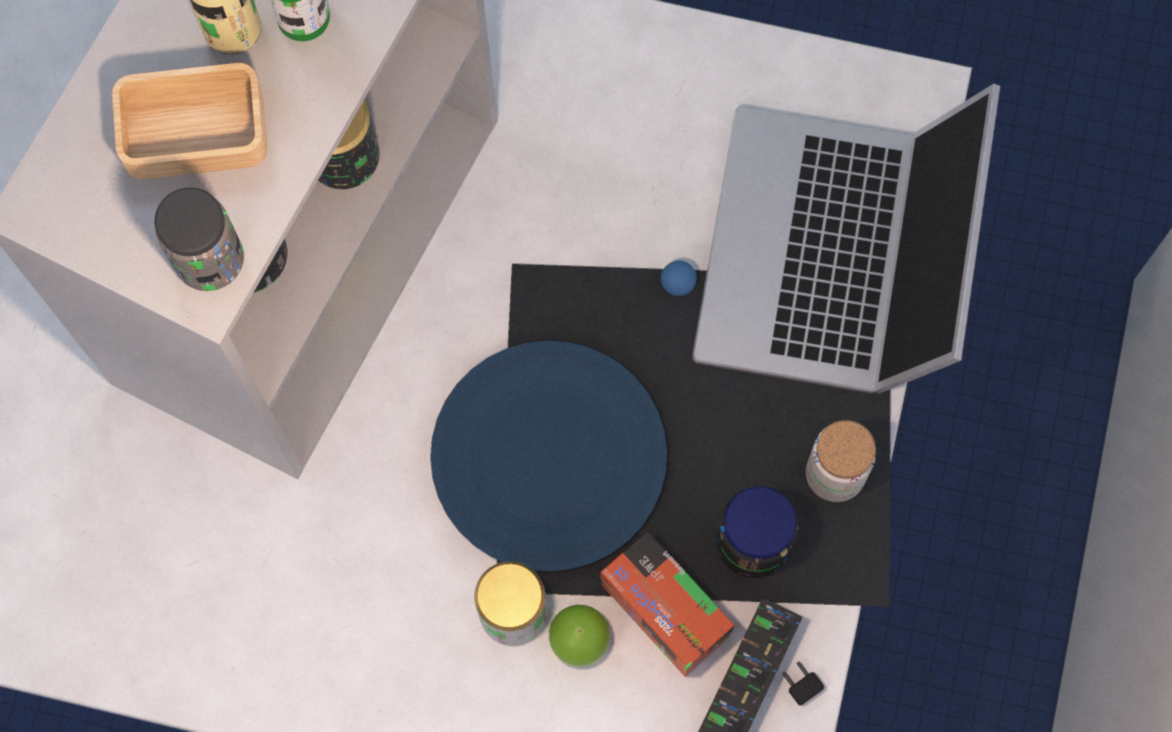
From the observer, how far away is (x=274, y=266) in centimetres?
231.1

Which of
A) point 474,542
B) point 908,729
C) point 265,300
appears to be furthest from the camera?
point 908,729

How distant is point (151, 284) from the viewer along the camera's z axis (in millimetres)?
2069

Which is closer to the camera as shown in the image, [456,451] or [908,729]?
[456,451]

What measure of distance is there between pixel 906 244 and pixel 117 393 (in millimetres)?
897

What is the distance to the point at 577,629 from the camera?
2.47 metres

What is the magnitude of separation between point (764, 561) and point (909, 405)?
83.8cm

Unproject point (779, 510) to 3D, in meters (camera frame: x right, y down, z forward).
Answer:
(0.203, 0.151, 2.450)

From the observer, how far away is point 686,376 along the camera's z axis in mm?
2607

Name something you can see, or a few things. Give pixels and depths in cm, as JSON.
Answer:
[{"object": "jar", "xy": [841, 460], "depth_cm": 245.4}, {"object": "box", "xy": [666, 603], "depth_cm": 246.5}]

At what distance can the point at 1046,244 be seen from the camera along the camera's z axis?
10.816ft

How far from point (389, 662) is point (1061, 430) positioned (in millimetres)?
1138

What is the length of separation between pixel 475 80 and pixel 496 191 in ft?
0.52

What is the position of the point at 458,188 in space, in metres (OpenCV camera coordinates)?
(-0.146, -0.202, 2.664)

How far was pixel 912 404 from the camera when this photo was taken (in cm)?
323.6

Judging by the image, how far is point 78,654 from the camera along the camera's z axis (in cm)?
253.2

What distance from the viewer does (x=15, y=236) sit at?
2.08 metres

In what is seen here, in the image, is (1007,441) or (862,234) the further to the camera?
(1007,441)
